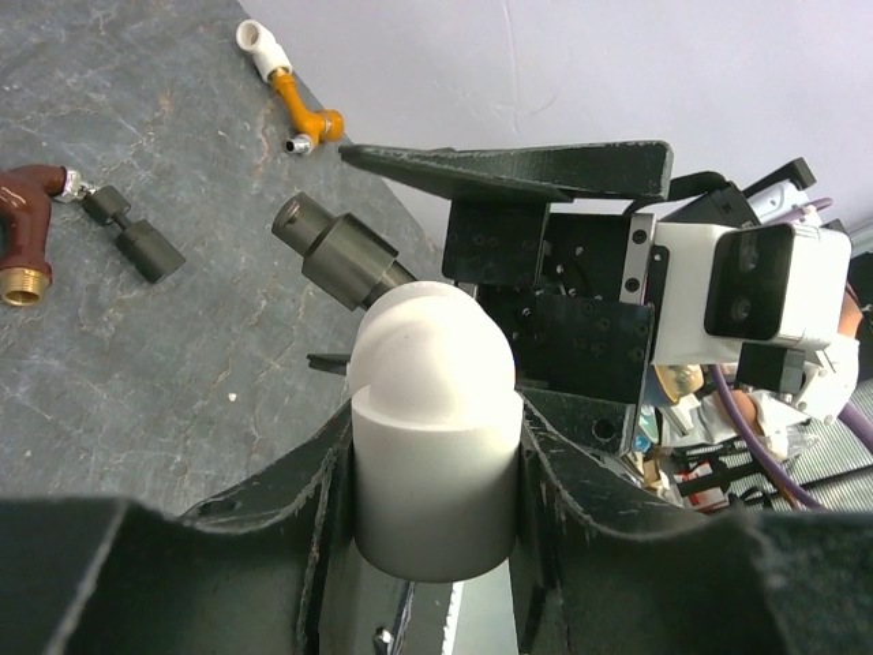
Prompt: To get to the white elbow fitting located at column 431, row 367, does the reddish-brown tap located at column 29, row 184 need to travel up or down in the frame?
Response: Down.

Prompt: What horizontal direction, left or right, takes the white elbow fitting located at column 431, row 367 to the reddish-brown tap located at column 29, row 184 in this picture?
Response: Left.

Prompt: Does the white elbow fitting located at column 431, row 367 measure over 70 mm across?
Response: No.

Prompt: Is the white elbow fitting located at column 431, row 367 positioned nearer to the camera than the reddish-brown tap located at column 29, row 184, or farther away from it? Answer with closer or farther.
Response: Closer.

